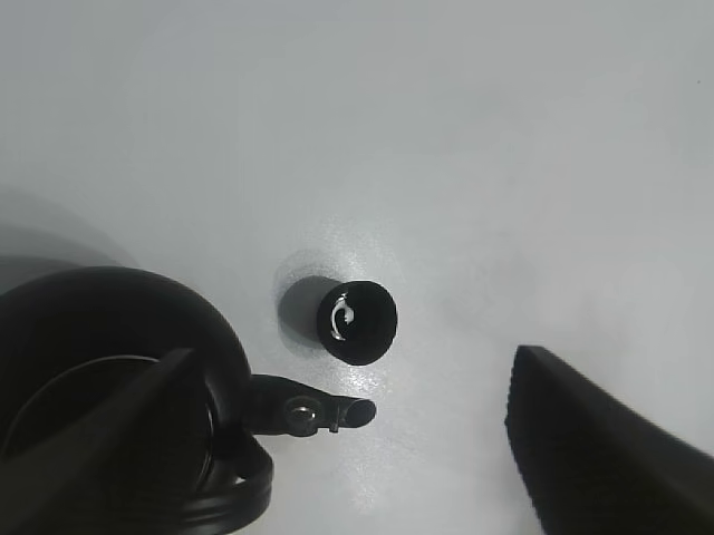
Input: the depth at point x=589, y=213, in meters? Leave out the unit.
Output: 0.444
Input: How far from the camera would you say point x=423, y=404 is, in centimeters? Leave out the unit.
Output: 37.9
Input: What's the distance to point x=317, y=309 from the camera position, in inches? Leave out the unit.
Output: 13.6
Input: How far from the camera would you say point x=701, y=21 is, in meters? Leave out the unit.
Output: 0.519
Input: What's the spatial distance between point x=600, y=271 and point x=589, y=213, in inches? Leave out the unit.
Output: 1.9
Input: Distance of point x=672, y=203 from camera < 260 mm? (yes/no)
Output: No
